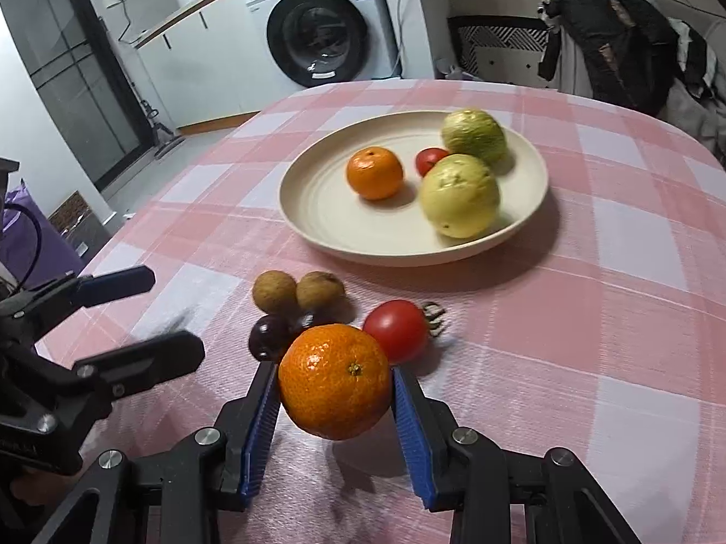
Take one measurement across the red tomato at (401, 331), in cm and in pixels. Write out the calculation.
True size ≈ 2.9 cm
Opposite edges: (380, 305), (419, 354)
Apparent size = √((419 − 380)² + (354 − 305)²) = 63 px
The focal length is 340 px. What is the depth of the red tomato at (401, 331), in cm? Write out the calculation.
Depth = focal length × true size / apparent size = 340 × 2.9 / 63 = 15.7 cm
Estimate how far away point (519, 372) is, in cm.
13.8
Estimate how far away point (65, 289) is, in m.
0.16
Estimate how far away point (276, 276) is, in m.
0.19
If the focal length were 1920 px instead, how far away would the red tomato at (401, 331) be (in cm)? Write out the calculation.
Depth = focal length × true size / apparent size = 1920 × 2.9 / 63 = 88.4 cm
